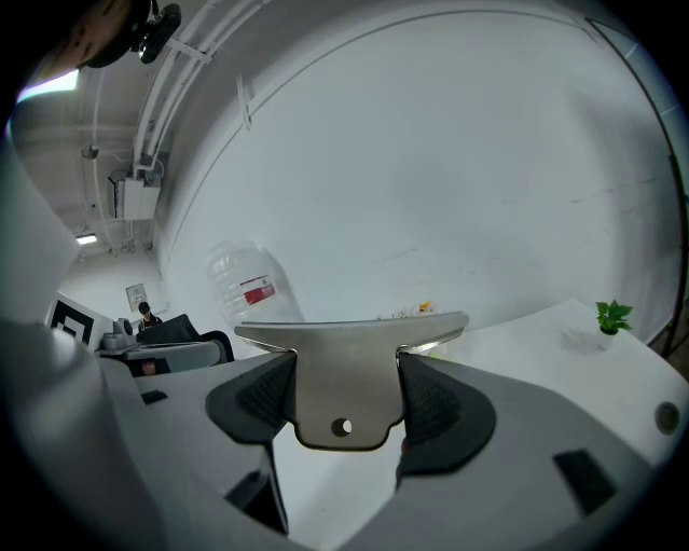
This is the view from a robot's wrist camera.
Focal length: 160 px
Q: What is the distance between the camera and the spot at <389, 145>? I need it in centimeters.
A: About 46.5 cm from the camera.
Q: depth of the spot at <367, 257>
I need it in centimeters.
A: About 59.2 cm.
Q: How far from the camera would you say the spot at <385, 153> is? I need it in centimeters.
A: Close to 47.9 cm.
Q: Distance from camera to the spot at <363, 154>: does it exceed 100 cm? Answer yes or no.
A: no
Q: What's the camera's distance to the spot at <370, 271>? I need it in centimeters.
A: Its depth is about 59.8 cm.
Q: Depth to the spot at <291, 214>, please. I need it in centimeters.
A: It's roughly 69.2 cm from the lens.
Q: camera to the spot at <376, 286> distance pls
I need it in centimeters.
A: 60.0 cm or so.
